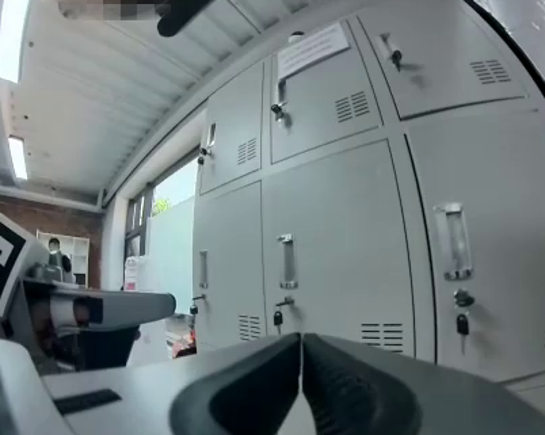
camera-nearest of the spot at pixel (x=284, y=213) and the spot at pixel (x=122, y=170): the spot at pixel (x=284, y=213)
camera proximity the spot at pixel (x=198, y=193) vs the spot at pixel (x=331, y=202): the spot at pixel (x=331, y=202)
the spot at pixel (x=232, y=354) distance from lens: 79 millimetres
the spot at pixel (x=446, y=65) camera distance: 265 millimetres
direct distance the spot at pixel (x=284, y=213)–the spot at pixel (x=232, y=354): 362 millimetres
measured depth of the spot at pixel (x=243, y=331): 442 millimetres
